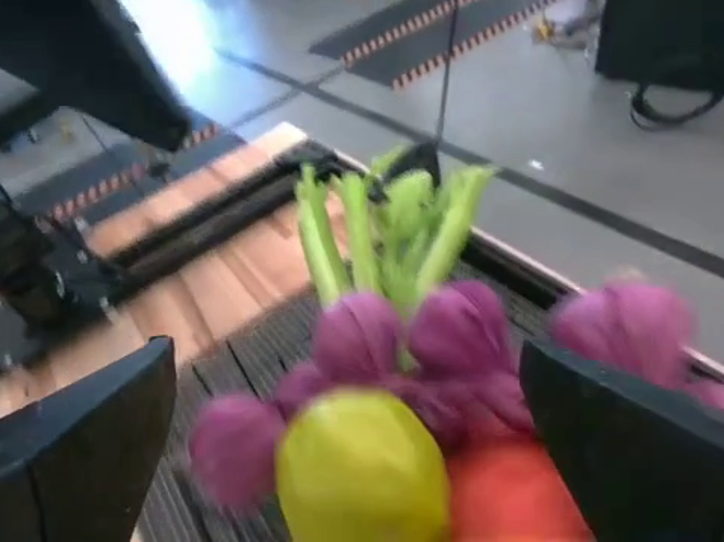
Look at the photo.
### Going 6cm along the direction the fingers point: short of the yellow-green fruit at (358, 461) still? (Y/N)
N.

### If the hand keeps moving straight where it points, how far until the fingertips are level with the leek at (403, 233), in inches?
9

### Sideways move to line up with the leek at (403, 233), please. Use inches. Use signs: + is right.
2

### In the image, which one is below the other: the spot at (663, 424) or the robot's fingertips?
The spot at (663, 424).

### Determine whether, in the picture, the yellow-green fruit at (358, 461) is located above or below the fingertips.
Below.

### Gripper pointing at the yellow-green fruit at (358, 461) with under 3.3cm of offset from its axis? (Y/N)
N.

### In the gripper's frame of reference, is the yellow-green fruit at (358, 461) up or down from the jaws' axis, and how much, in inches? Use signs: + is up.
-3

